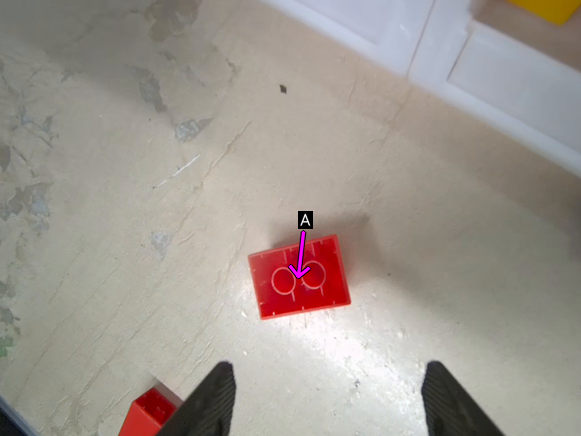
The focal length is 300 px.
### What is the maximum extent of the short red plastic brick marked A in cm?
4.8

